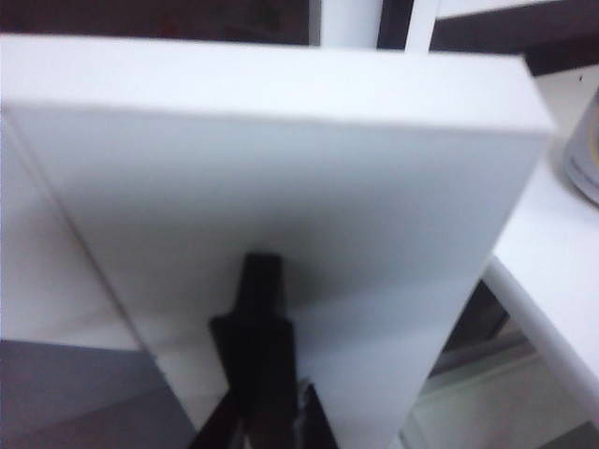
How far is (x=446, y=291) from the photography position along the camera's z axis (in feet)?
0.243

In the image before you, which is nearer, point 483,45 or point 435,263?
point 435,263

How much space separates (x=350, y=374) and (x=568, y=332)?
0.336 feet

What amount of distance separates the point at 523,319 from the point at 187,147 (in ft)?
0.504

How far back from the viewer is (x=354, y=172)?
5.5 centimetres

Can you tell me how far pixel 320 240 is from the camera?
0.210 feet

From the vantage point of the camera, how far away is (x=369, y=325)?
3.18 inches

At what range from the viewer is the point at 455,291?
0.074 meters

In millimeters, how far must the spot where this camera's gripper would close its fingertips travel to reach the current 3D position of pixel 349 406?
26

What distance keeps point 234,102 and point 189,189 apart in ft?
0.044

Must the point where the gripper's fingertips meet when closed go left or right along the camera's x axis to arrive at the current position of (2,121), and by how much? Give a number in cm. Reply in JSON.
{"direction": "left", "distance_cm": 2.5}

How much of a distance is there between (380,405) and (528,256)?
10.5cm

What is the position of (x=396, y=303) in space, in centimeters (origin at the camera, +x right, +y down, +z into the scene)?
(1.6, 1.4, 7.6)

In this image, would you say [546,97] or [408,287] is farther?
[546,97]

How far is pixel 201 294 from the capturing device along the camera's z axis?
72 mm

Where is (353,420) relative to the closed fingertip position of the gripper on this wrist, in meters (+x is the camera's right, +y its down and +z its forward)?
(0.022, 0.015, 0.021)

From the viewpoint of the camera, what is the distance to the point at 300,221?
0.061m

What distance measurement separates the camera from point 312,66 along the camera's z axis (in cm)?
5.3

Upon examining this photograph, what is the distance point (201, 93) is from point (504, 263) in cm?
15.9

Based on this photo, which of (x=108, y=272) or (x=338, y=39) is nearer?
(x=108, y=272)

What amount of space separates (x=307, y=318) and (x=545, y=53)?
11.83 inches

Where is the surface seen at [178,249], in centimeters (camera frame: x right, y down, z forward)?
(-1.9, 0.4, 6.4)

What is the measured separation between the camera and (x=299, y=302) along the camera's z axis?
75 mm

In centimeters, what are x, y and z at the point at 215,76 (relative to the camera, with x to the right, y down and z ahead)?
(-1.1, -1.8, 5.2)

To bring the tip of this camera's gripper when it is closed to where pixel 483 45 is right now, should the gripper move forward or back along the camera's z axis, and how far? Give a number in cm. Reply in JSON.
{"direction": "forward", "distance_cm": 17.2}
